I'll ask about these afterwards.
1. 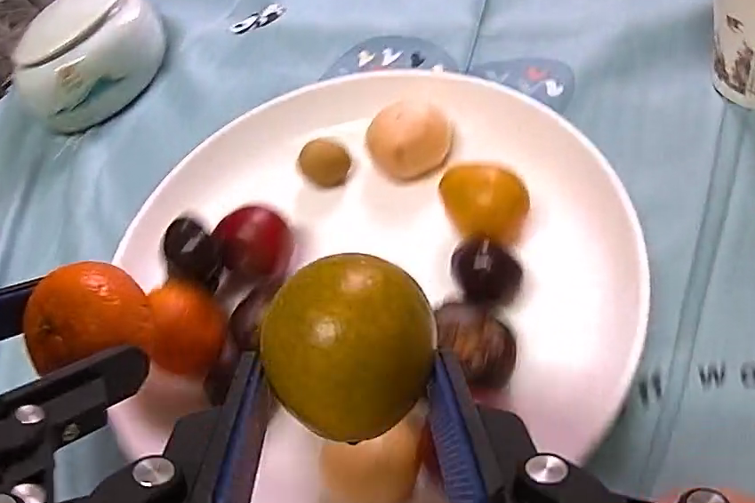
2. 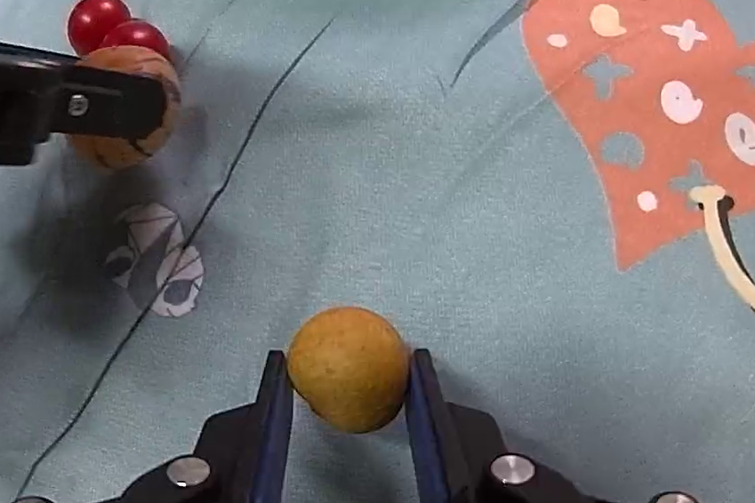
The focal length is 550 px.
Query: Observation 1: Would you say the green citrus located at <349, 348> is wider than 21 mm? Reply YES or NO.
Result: YES
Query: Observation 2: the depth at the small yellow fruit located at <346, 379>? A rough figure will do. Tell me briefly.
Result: From the lens, the small yellow fruit located at <346, 379> is about 100 mm away.
